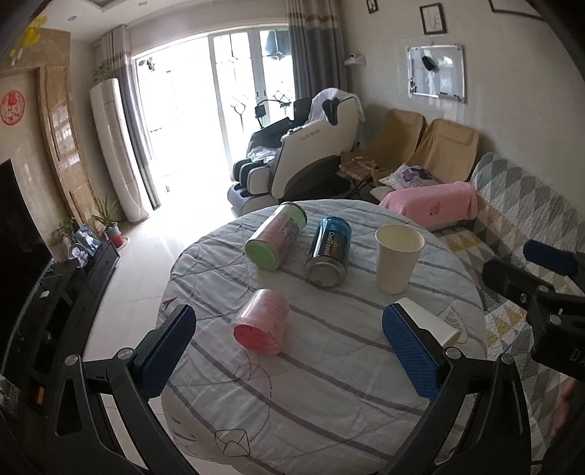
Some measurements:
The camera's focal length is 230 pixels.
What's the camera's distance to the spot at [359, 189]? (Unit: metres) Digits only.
1.814
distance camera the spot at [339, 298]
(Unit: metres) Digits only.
0.318
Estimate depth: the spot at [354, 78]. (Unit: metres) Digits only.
2.076
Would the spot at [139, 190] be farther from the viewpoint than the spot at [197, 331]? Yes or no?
Yes.
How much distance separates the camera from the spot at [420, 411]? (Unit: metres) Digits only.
0.162
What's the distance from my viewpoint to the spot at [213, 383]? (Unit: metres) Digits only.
0.222
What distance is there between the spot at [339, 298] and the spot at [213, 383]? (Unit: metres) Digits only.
0.209
